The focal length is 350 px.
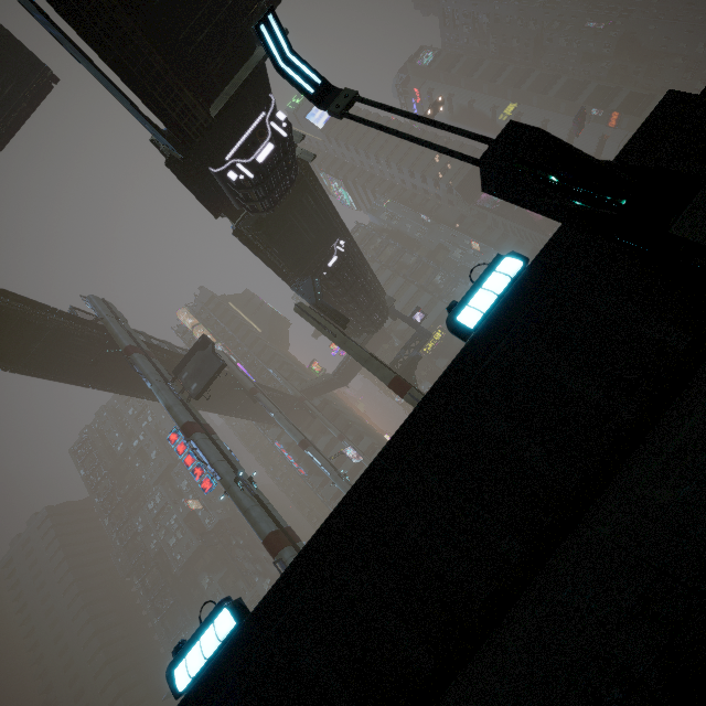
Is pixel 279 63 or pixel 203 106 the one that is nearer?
pixel 279 63

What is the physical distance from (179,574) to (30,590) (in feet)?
141

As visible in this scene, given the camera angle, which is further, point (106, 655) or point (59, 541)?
point (59, 541)

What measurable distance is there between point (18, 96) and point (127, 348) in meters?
15.3

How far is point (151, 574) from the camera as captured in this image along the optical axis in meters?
67.1

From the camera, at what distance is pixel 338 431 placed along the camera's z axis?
51.7 meters

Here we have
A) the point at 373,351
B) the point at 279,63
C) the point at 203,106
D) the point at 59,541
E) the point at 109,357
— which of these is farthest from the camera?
the point at 59,541

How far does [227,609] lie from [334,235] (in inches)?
885

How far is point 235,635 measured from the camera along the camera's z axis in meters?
4.41

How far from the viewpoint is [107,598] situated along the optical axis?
7744 cm

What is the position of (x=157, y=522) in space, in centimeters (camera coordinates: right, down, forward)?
(-3834, 3316, 6912)

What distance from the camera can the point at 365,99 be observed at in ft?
17.5

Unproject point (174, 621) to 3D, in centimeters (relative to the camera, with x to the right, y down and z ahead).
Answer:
(-3303, 4979, 6544)

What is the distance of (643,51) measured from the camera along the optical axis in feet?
238

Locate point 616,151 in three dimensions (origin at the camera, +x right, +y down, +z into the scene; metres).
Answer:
(50.96, -39.00, 68.38)

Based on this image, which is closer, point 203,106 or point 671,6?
point 203,106

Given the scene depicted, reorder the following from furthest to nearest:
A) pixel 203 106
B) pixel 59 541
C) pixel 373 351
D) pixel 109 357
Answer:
pixel 59 541 → pixel 373 351 → pixel 109 357 → pixel 203 106

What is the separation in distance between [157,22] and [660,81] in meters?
104

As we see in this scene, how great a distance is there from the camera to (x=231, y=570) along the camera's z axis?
2552 inches

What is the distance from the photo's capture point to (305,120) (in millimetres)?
79750

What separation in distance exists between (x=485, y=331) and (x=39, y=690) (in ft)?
371

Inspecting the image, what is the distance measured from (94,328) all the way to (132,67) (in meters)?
25.3

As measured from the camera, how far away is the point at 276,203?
17016mm
